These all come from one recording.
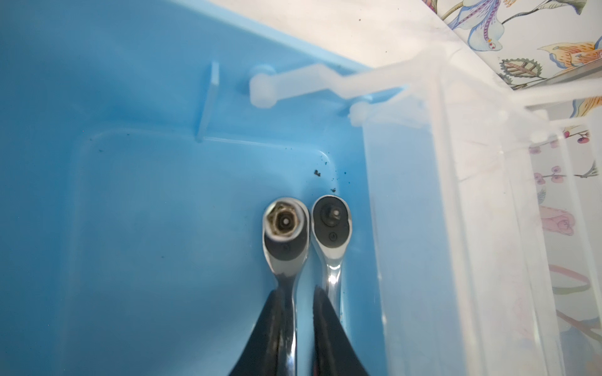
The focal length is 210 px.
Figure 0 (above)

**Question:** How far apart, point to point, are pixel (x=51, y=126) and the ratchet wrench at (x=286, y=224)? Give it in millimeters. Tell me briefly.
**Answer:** Looks like 99 millimeters.

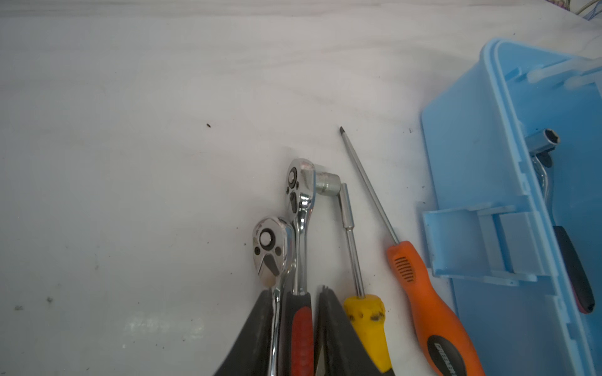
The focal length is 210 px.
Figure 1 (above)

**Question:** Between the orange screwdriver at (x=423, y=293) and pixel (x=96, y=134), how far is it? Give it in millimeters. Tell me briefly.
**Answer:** Approximately 249 millimeters.

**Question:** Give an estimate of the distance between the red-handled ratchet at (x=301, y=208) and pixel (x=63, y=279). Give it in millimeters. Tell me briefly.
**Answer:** About 143 millimeters apart.

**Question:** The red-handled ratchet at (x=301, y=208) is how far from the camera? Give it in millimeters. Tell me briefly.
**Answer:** 142 millimeters or so.

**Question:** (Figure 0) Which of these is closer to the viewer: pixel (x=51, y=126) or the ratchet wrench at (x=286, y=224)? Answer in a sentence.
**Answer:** Pixel (x=51, y=126) is the nearer one.

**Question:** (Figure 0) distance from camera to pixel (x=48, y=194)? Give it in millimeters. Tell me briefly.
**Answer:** Roughly 78 millimeters from the viewpoint.

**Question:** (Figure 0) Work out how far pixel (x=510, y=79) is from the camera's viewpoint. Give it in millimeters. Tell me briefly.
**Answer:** 446 millimeters from the camera.

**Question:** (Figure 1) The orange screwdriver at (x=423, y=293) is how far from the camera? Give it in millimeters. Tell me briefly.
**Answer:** Roughly 149 millimeters from the viewpoint.

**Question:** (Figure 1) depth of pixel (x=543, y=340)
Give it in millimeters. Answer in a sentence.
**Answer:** That's 115 millimeters.

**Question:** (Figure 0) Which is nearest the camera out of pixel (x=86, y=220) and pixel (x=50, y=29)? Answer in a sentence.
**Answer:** Pixel (x=50, y=29) is closer.

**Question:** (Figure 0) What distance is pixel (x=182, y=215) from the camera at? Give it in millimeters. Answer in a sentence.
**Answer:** I'd say 103 millimeters.

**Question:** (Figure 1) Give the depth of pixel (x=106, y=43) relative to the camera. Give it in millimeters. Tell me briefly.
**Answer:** About 161 millimeters.

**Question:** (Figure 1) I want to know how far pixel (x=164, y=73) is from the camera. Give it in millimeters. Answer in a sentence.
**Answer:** I'd estimate 165 millimeters.

